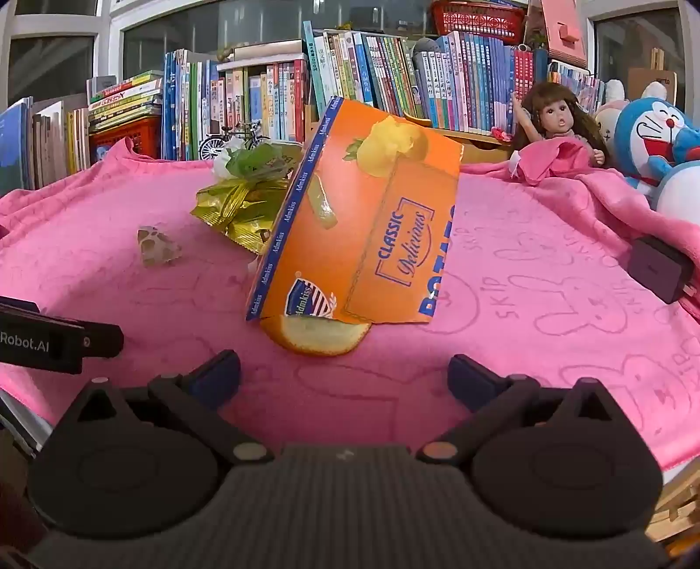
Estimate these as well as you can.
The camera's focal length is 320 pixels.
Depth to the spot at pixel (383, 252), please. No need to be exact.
Roughly 18 centimetres from the viewpoint.

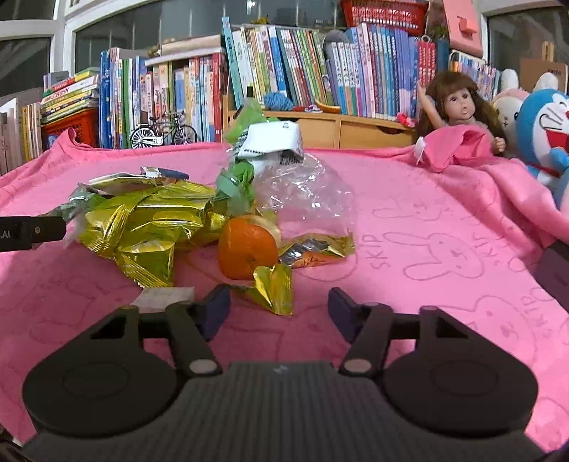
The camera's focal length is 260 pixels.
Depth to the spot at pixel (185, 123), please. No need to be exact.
Roughly 60 centimetres from the viewpoint.

